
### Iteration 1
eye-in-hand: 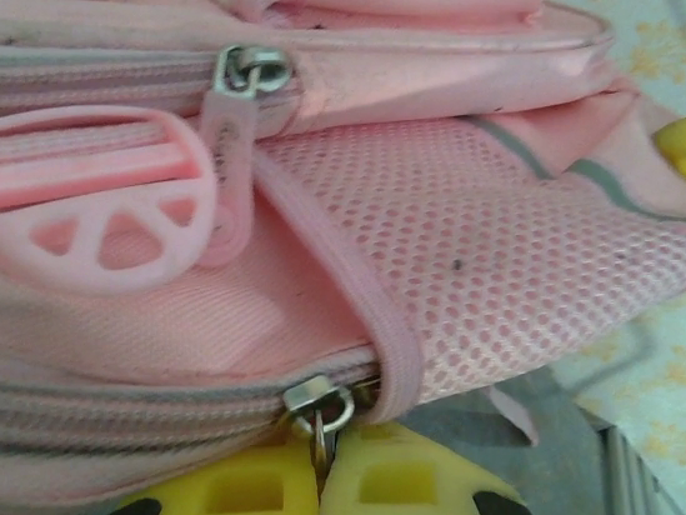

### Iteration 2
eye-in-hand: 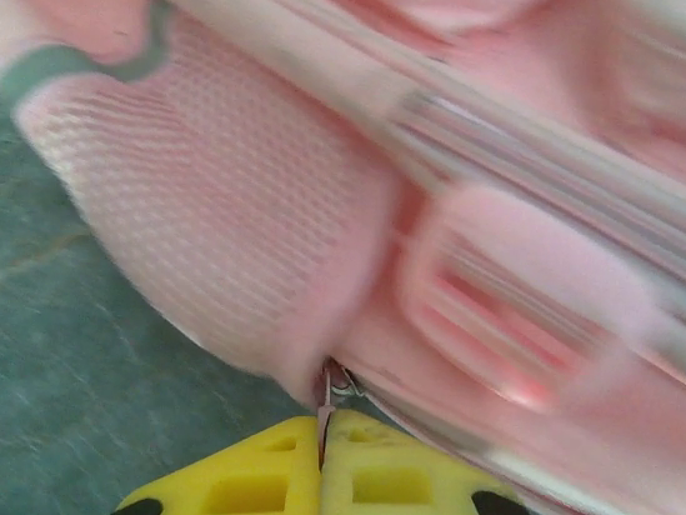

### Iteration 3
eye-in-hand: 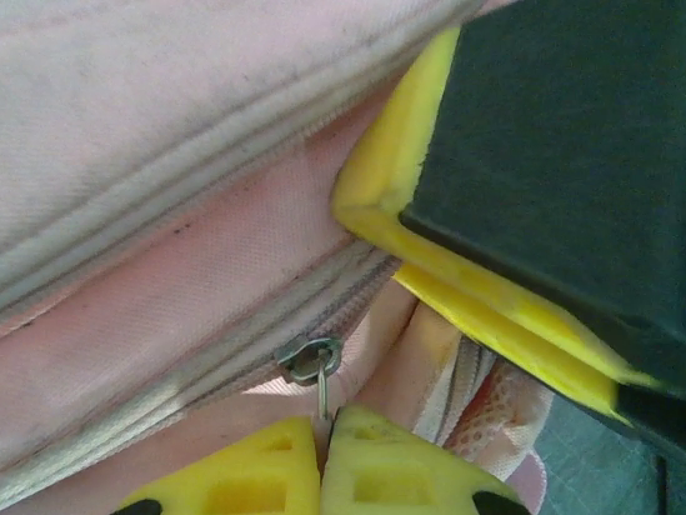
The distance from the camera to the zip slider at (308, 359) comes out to 3.7 inches.
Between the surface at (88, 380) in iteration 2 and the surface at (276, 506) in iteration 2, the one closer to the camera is the surface at (276, 506) in iteration 2.
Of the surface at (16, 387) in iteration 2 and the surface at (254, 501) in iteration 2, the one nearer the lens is the surface at (254, 501) in iteration 2.
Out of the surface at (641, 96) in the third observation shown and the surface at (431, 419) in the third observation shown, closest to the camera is the surface at (641, 96) in the third observation shown.
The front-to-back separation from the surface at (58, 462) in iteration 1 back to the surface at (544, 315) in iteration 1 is 0.9 inches.
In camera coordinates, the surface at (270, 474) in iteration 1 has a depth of 2.8 inches.
